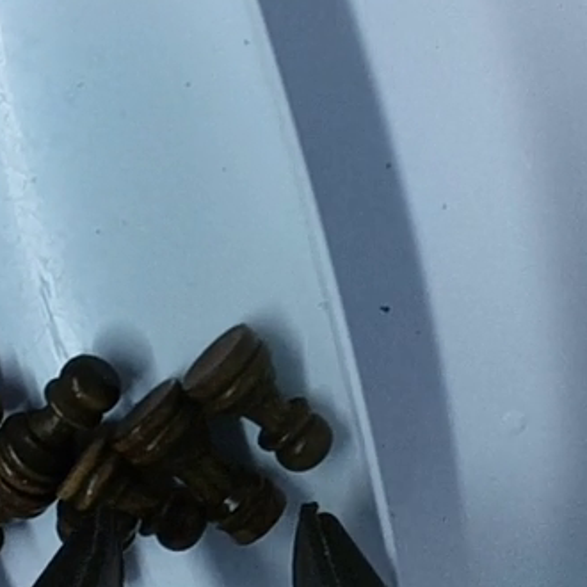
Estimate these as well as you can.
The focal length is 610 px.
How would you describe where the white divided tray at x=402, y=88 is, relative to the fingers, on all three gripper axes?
right 3.3 centimeters; up 6.7 centimeters; forward 3.8 centimeters
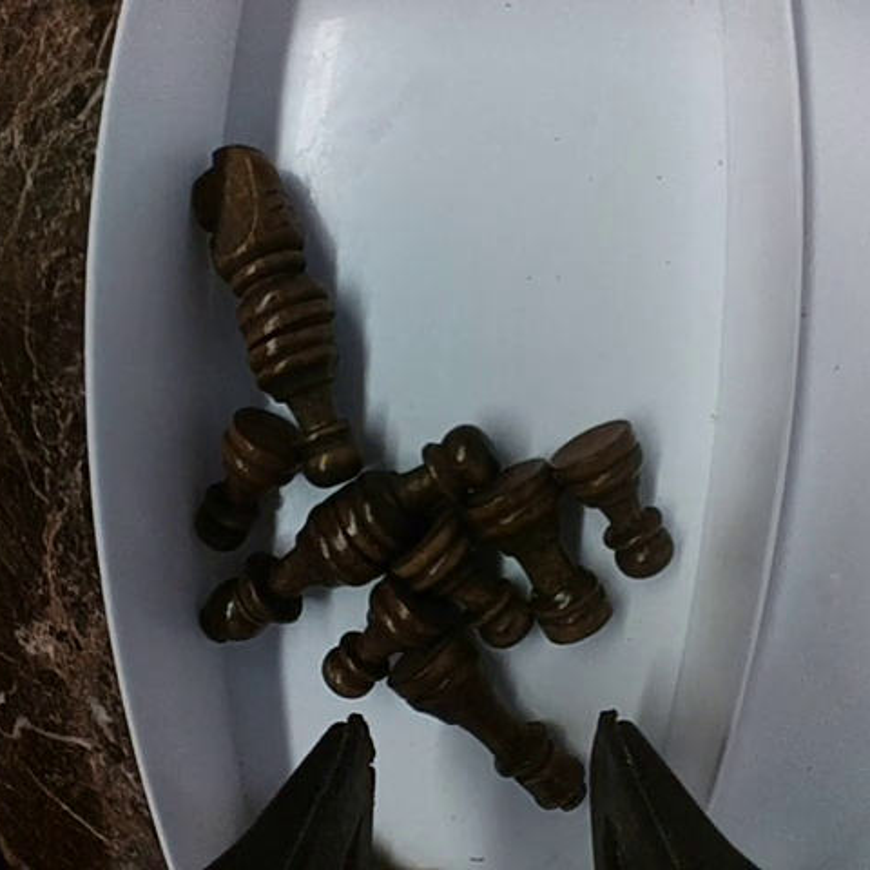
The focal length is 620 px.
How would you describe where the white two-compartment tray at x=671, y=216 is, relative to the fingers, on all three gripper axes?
right 3.4 centimeters; up 7.8 centimeters; forward 4.8 centimeters
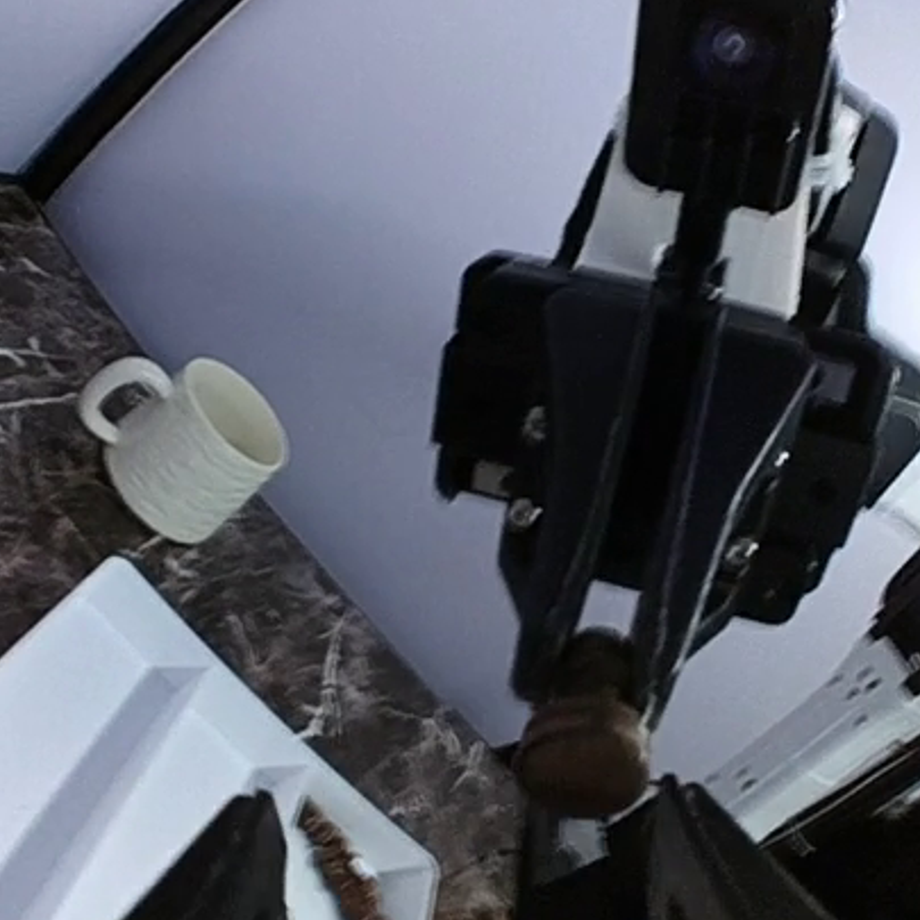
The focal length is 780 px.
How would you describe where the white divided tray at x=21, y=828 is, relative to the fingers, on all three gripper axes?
left 18.1 centimeters; down 17.5 centimeters; forward 10.5 centimeters
